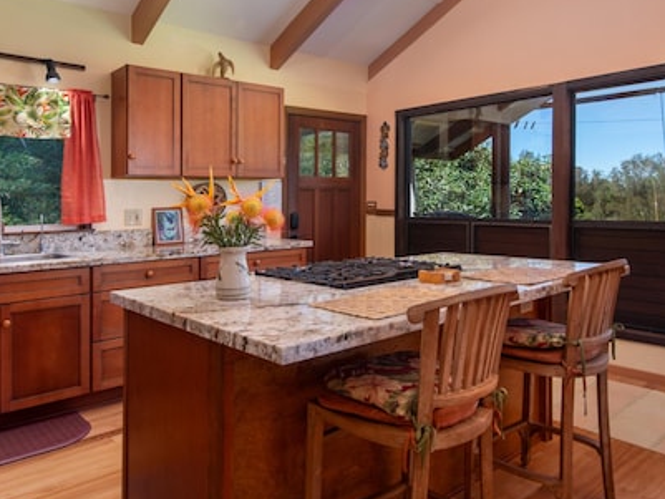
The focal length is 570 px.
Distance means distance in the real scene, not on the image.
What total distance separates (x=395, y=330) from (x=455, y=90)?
3.78 m

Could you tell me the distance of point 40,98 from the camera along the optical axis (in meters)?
3.60

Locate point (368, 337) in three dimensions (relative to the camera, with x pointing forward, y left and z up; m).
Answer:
(1.57, -0.10, -0.24)

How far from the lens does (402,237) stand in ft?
18.0

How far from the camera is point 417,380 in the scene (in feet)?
5.69

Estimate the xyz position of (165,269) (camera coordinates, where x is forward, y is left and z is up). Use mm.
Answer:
(3623, 1055, -120)

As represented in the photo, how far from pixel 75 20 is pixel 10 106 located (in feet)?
2.48

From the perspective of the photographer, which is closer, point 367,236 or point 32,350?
point 32,350

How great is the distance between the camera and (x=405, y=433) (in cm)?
157

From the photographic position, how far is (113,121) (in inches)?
156

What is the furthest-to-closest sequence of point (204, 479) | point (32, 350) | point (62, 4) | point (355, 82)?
point (355, 82)
point (62, 4)
point (32, 350)
point (204, 479)

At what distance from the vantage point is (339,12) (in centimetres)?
473

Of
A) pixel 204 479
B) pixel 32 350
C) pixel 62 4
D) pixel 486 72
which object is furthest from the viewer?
pixel 486 72

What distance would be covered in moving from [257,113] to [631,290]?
121 inches

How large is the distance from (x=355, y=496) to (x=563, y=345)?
0.95 meters

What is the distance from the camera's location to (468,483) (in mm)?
2407

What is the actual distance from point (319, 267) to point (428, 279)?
571mm

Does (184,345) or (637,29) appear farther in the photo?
(637,29)

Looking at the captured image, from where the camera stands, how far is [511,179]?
4716 mm

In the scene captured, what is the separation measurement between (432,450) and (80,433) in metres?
2.25

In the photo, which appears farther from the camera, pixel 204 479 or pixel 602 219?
pixel 602 219

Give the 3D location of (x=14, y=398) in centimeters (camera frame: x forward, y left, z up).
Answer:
(310, 168, -78)

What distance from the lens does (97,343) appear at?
3367 millimetres
